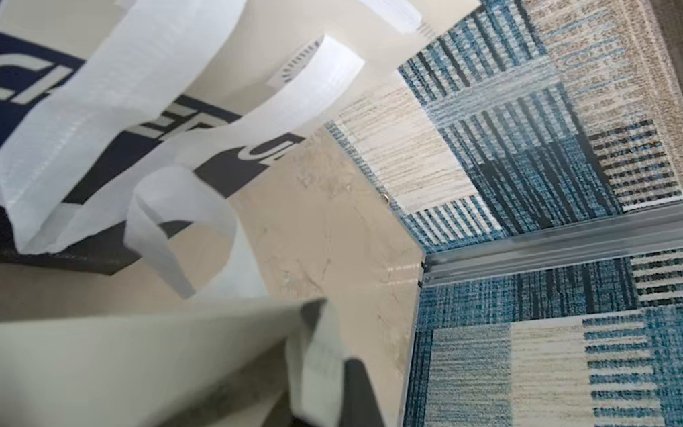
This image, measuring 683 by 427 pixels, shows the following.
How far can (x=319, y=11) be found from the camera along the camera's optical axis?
135 mm

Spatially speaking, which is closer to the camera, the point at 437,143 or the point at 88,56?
the point at 88,56

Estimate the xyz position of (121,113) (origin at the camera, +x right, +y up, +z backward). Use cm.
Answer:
(-6.5, 2.8, -12.9)

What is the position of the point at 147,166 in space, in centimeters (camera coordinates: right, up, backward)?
(-7.6, 1.8, -17.6)

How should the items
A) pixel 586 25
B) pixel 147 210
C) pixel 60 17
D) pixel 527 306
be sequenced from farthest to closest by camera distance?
pixel 527 306 > pixel 586 25 > pixel 147 210 > pixel 60 17

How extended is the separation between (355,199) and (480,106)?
7.11 inches

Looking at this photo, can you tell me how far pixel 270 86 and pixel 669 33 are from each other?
413mm

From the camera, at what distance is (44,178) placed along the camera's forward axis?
0.490ft

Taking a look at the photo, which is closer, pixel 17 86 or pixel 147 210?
pixel 17 86

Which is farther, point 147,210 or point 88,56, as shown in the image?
point 147,210

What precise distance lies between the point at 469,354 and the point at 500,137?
0.27m

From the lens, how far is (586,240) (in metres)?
0.57

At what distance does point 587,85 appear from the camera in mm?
451

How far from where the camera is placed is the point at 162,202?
0.19 metres

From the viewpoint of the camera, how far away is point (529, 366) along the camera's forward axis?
1.850 feet

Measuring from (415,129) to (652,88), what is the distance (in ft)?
0.80

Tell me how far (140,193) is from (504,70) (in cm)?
39.9

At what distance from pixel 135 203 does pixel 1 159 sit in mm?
49

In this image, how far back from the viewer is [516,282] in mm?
635

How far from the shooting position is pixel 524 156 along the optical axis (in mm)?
539

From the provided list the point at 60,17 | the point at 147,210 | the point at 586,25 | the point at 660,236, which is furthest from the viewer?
the point at 660,236

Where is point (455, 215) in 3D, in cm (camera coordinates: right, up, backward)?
(15.8, 0.3, -64.3)

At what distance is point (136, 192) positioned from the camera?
18.6cm
